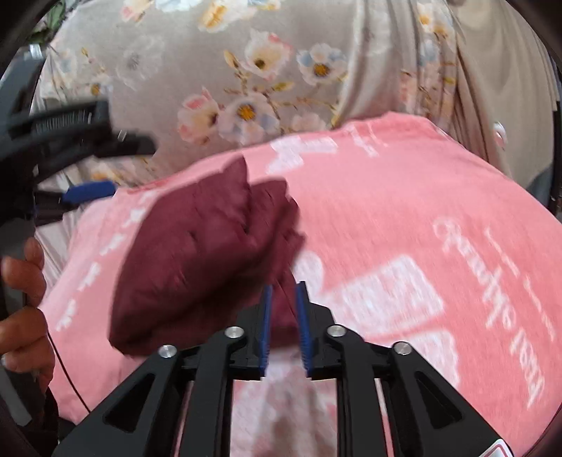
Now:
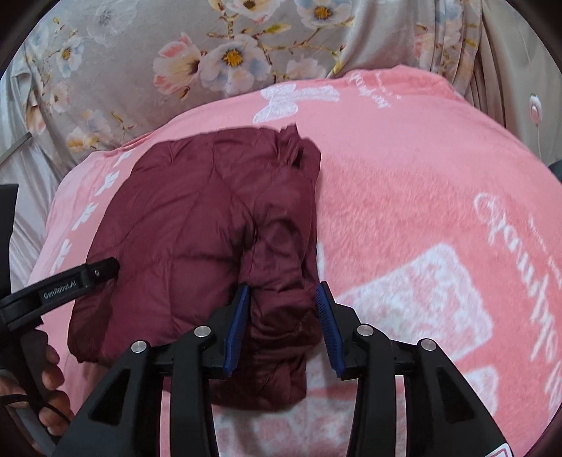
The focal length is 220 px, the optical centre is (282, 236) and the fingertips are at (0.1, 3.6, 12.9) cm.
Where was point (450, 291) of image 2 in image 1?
[408, 284]
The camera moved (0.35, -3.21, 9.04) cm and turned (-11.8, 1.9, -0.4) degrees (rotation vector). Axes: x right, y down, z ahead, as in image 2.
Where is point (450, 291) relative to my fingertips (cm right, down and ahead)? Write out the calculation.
Same point in image 1: (408, 284)
Lens distortion: too large to triangulate
Depth by eye ≈ 12.3 cm
Right of the camera ≈ 12.4 cm
Down from the camera ≈ 4.1 cm
From the fingertips = (right, down, depth) - fingertips = (12.4, 4.1, 12.3) - (0.1, 3.6, 12.9) = (12.3, 0.5, -0.6) cm
Between the fingers? no
